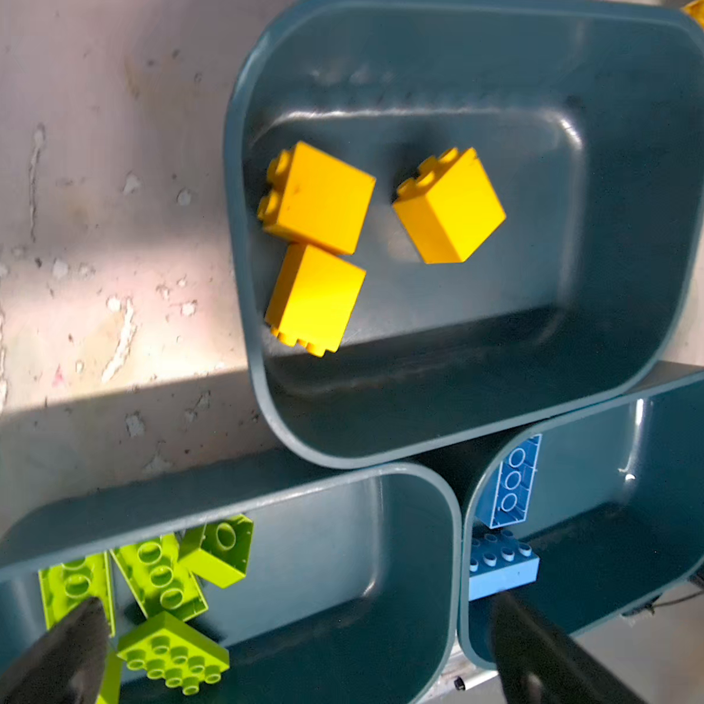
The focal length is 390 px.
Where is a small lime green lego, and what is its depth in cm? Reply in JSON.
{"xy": [216, 546], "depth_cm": 20.2}
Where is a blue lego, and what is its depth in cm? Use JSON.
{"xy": [502, 560], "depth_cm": 27.9}
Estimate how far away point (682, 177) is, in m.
0.202
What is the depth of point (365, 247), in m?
0.214
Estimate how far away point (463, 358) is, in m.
0.249
